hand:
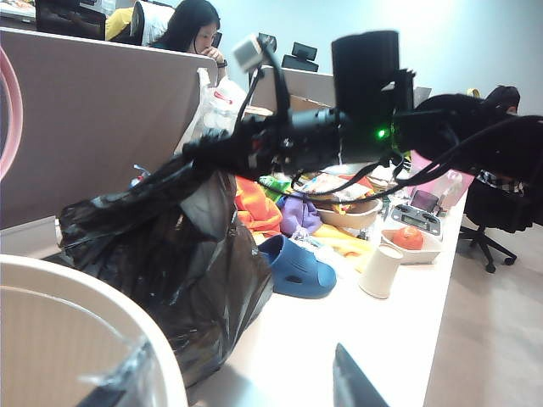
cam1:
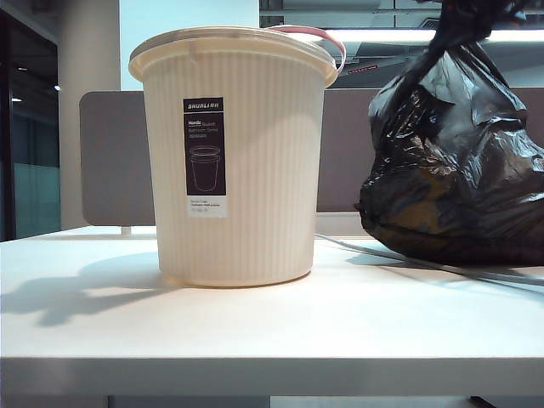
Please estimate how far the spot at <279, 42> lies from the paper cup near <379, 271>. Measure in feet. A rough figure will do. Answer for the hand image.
15 ft

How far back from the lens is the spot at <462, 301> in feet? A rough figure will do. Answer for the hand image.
8 ft

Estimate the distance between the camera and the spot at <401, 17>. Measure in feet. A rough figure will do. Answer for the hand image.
14 ft

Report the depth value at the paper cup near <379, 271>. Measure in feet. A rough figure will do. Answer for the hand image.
3 ft

